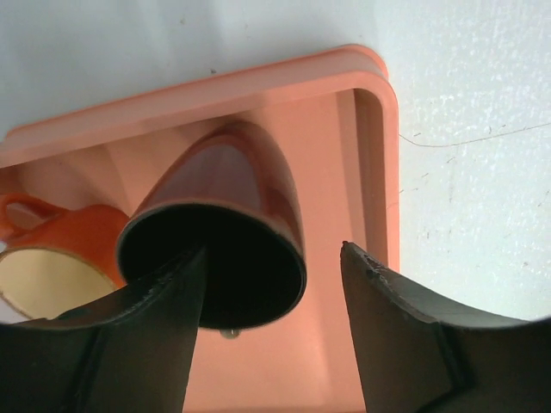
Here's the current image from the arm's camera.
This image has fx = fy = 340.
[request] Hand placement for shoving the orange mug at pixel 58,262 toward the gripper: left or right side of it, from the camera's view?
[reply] left
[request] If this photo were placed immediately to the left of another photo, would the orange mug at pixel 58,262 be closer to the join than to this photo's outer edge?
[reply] no
